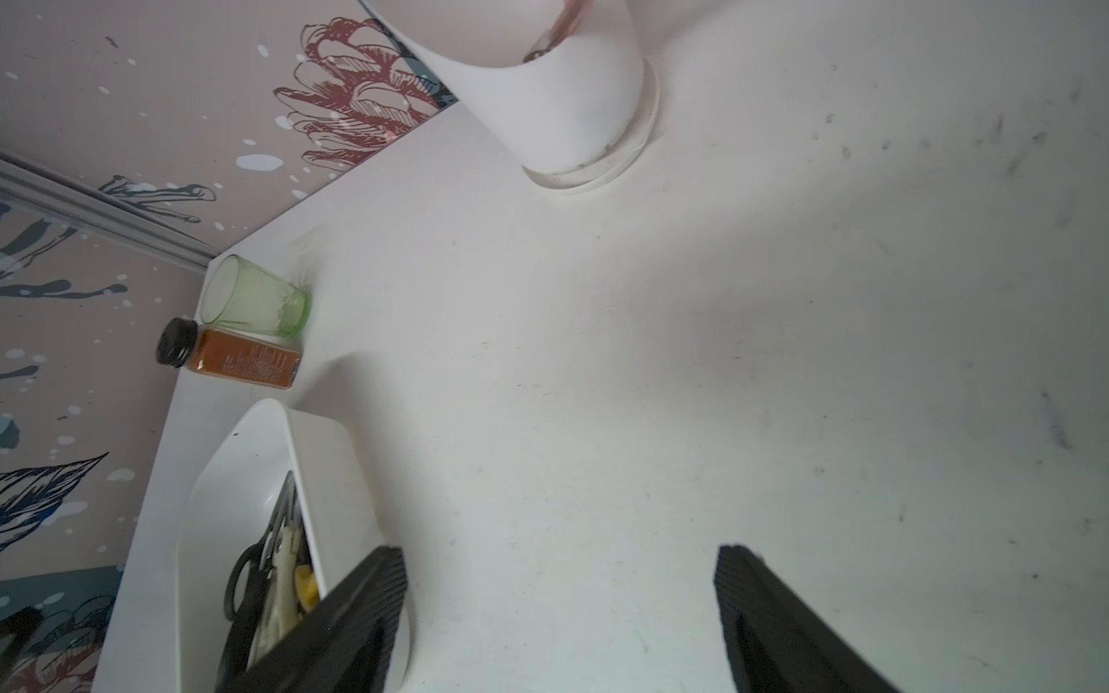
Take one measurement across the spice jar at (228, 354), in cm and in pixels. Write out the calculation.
Real size ≈ 4.0 cm
Edges: (222, 376), (234, 334)
Apparent size = √((234 − 222)² + (376 − 334)²) = 44 px
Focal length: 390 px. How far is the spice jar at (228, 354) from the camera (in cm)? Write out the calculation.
Depth = focal length × real size / apparent size = 390 × 4.0 / 44 = 35.5 cm
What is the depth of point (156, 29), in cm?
42.6
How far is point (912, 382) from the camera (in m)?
0.176
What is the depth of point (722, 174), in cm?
24.6
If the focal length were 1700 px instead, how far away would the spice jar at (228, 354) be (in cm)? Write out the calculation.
Depth = focal length × real size / apparent size = 1700 × 4.0 / 44 = 154.5 cm
